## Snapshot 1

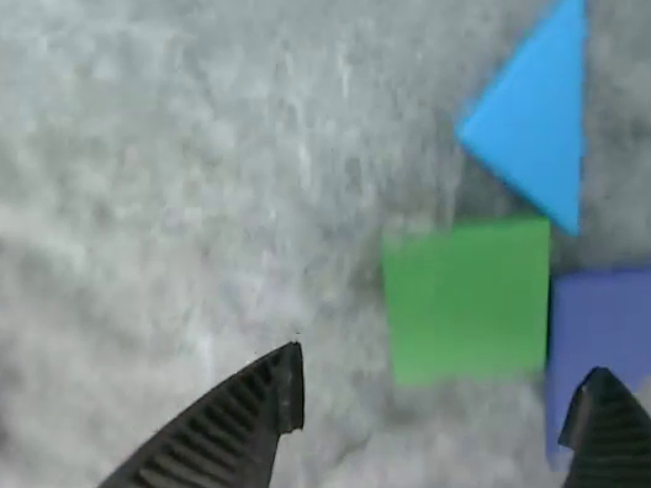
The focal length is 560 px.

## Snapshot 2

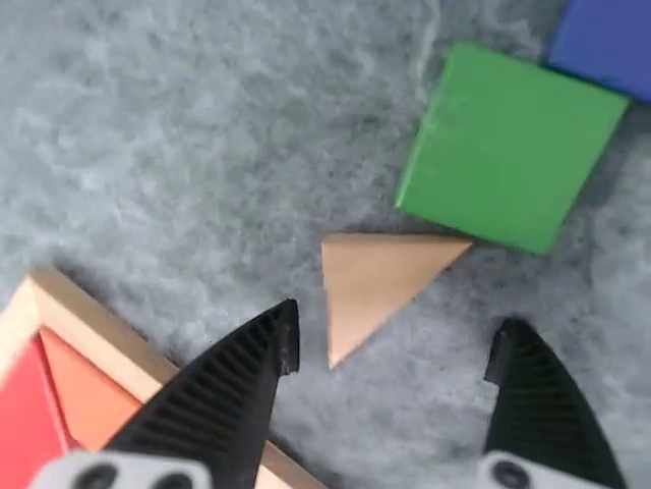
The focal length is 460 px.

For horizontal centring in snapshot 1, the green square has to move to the left.
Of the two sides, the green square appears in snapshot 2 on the right.
